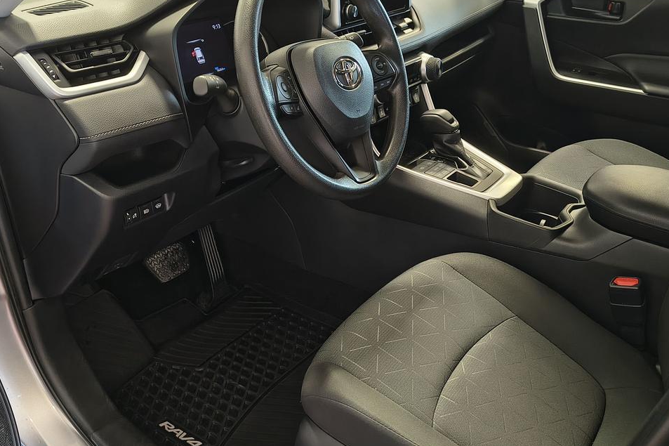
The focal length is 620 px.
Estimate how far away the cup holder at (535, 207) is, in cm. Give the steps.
Edges: (487, 207), (584, 207)
Real span ≈ 19.1 cm
Span in the image = 584 − 487 = 97 px
Depth = focal length × real span ÷ span in the image = 620 × 19.1 ÷ 97 = 122.1 cm
